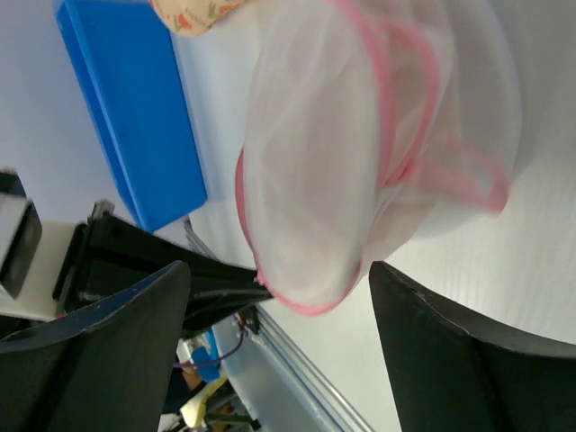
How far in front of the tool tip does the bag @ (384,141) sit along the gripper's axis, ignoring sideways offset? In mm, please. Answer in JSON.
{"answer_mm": 25}
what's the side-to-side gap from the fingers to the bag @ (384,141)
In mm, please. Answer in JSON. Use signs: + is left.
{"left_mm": -39}
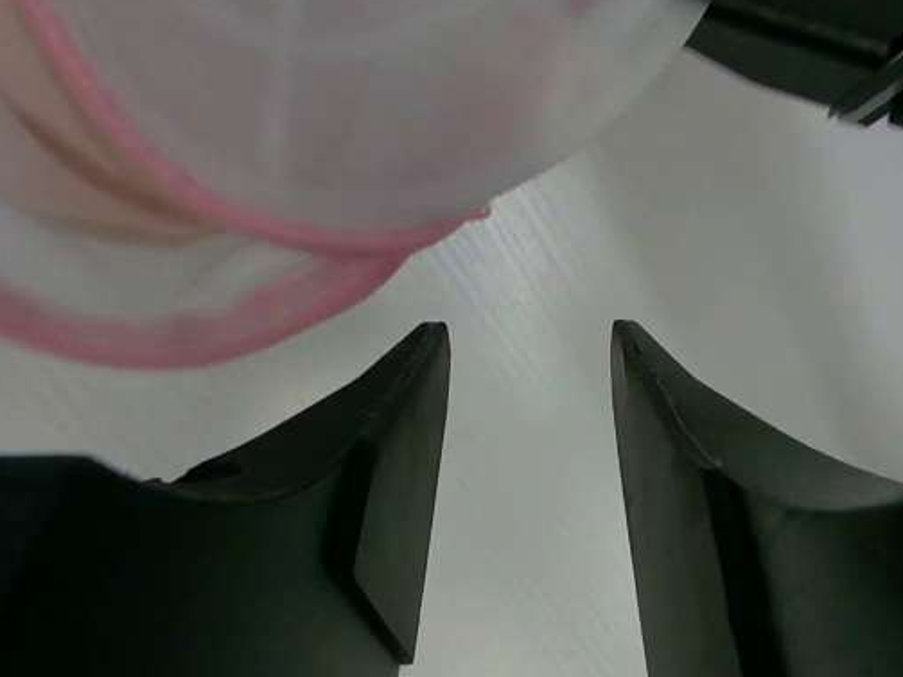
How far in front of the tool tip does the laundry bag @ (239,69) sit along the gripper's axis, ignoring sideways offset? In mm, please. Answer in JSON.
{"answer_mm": 25}
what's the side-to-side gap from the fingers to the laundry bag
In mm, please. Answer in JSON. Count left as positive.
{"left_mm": 53}
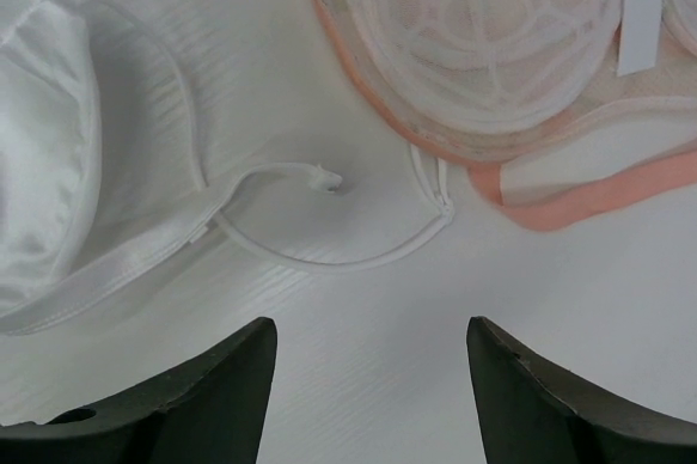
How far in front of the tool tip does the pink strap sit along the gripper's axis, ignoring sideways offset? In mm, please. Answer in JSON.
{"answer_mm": 145}
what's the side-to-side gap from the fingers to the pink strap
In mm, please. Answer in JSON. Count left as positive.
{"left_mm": -168}
